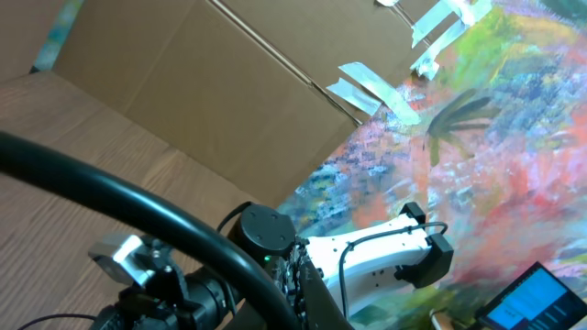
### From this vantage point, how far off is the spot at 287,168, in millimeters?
From the viewpoint of this photo, the spot at 287,168 is 1033 millimeters away.

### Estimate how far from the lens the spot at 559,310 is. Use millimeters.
The distance from the camera to the spot at 559,310 is 1308 millimeters.

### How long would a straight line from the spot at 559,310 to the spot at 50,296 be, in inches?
distance from the spot at 559,310 to the spot at 50,296 is roughly 71.6 inches

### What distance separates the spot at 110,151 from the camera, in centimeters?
From the viewpoint of this photo, the spot at 110,151 is 76.1 centimeters away.

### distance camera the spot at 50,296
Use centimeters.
The distance from the camera to the spot at 50,296 is 45.7 centimeters.

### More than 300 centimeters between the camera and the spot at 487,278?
no

